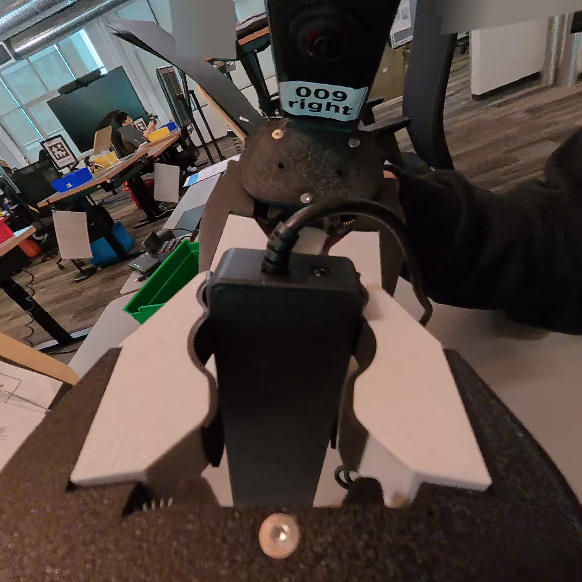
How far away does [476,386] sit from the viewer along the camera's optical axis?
0.266ft

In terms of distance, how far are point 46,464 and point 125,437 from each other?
0.014m

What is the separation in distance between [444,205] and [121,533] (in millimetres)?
304

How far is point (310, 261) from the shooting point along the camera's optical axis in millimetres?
104

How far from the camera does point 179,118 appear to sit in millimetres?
2102

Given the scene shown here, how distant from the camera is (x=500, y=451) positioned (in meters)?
0.066

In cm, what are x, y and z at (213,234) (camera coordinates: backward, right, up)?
(-16.2, -3.9, 2.7)

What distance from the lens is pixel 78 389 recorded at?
0.250 ft

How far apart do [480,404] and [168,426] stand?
2.78 inches

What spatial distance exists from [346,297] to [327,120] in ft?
0.411

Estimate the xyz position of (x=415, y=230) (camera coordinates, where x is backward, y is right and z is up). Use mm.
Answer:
(-286, 105, 50)

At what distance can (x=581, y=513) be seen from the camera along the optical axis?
0.056m

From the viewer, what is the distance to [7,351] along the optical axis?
34.2 cm

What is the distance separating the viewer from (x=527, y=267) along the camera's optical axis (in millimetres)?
315

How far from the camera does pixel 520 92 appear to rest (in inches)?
132.35

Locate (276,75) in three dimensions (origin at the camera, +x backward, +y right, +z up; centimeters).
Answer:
(-14.9, -0.7, 9.3)

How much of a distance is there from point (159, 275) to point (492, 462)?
57.0cm

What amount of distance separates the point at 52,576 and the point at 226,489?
0.318 m
